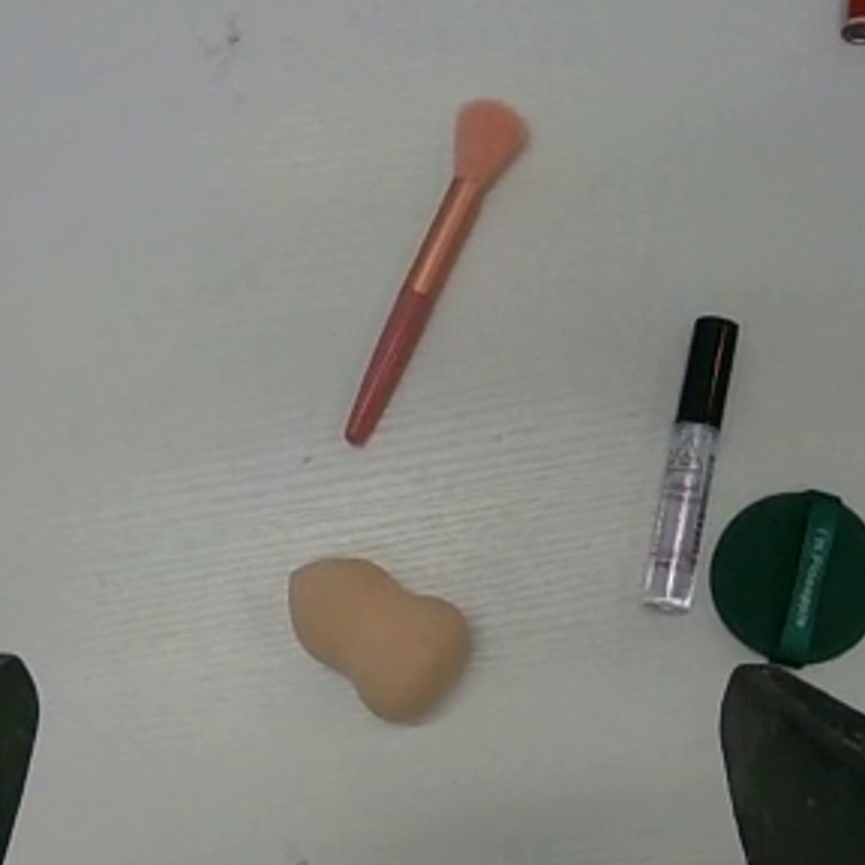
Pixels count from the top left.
Operator: Is the gripper opening of 5 centimetres wide enough to fit around the beige egg-shaped sponge @ (394, 641)? Write 1 for yes and 0 for no.
Robot: 1
Operator: Someone wants to drag the beige egg-shaped sponge @ (394, 641) to the black cap @ (716, 334). Do they drag it right or left in the picture?
Robot: right
Operator: With respect to the black cap @ (716, 334), does the beige egg-shaped sponge @ (394, 641) appear down or up in the frame?
Robot: down
